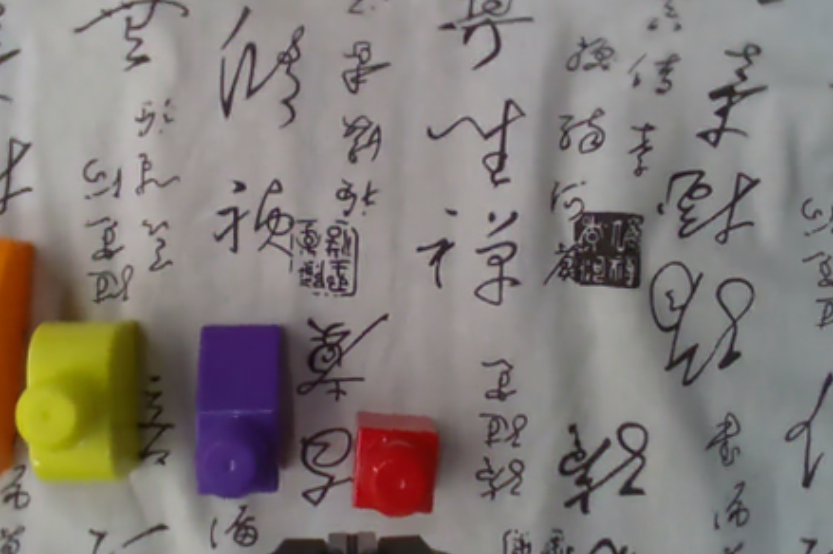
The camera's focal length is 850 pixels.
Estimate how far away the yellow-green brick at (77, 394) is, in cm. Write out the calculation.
Real size ≈ 5.9 cm
Opposite edges: (77, 323), (77, 480)
Apparent size = 480 - 323 = 157 px
Depth = focal length * real size / apparent size = 850 * 5.9 / 157 = 31.9 cm
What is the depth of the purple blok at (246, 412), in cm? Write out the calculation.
Real size ≈ 3.0 cm
Opposite edges: (198, 412), (279, 412)
Apparent size = 279 - 198 = 81 px
Depth = focal length * real size / apparent size = 850 * 3.0 / 81 = 31.5 cm
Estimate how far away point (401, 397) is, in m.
0.355
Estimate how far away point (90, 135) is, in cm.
34.8
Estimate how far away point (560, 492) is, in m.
0.357
